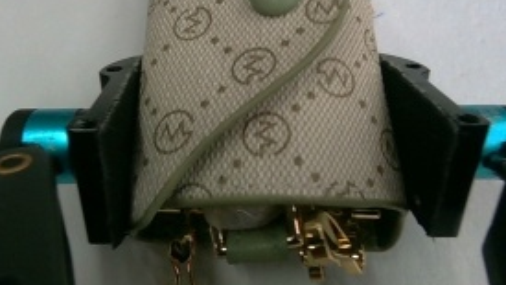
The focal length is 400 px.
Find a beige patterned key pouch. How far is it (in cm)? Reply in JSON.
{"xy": [264, 129], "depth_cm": 7.6}
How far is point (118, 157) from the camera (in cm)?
7.7
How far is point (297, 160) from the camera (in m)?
0.074
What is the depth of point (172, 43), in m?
0.089
